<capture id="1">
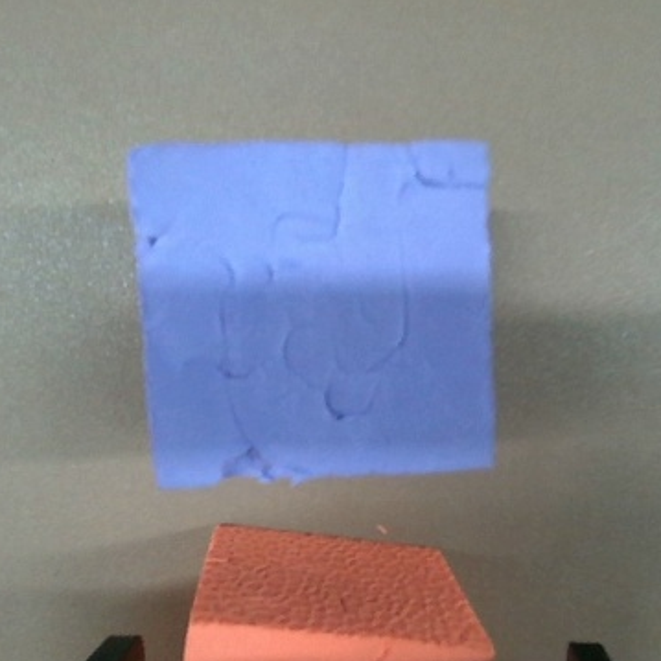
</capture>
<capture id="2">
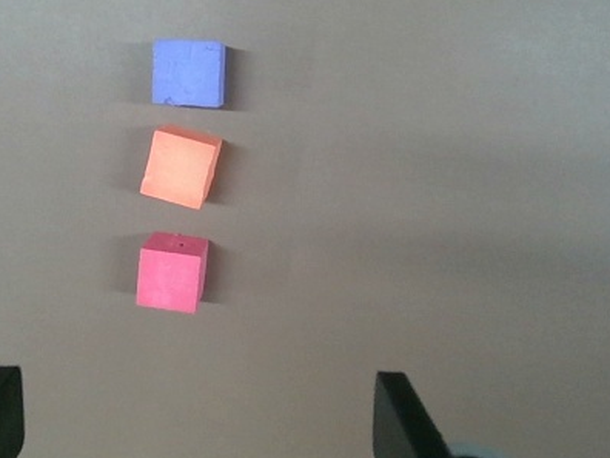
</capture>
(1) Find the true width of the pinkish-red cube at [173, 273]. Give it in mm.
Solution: 68 millimeters
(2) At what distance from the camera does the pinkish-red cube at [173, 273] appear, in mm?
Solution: 580 millimeters
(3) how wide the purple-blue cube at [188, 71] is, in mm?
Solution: 68 millimeters
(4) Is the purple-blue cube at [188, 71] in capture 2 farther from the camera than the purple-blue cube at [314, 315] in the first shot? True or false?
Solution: true
